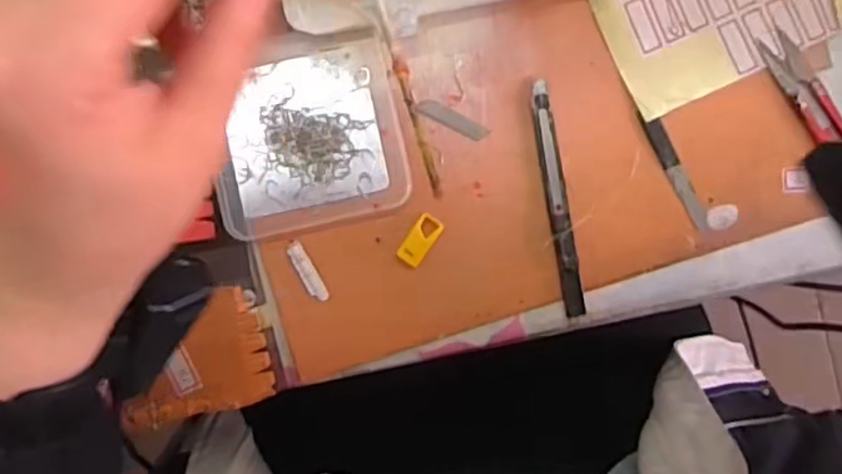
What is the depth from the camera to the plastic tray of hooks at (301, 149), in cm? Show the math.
Edge pixels: (297, 33), (297, 229)
Actual size parallel to the image plane: about 11.2 cm
Size in the image = 229 - 33 = 196 px
Focal length: about 720 px
Distance from the camera = focal length * actual size / size in the image = 720 * 11.2 / 196 = 41.1 cm
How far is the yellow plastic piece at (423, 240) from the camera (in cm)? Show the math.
Edge pixels: (435, 217), (403, 263)
Actual size parallel to the image plane: about 3.1 cm
Size in the image = sqrt((435 - 403)^2 + (263 - 217)^2) = 56 px
Distance from the camera = focal length * actual size / size in the image = 720 * 3.1 / 56 = 39.9 cm
